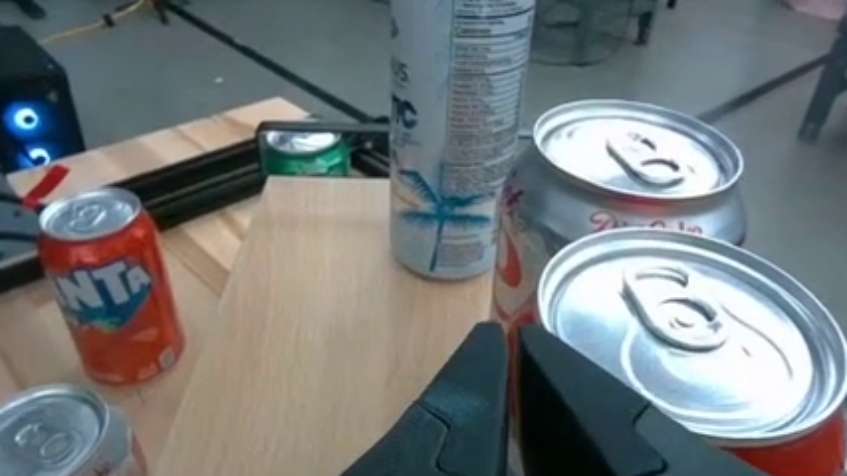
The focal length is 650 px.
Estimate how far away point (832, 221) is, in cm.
222.6
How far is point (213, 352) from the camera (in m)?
0.265
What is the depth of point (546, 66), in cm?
321.7
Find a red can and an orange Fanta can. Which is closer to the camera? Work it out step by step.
Red can: at (685, 352), depth ≈ 11.9 cm
Orange Fanta can: at (112, 282), depth ≈ 37.5 cm
Depths: 11.9 < 37.5
Closer to the camera: red can
